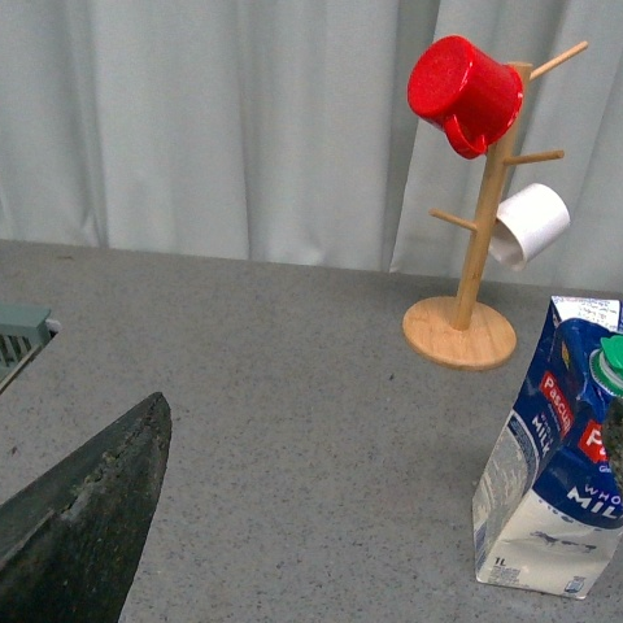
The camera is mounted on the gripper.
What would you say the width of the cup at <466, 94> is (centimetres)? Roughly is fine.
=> Around 7 cm
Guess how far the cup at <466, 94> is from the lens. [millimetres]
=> Around 395 mm
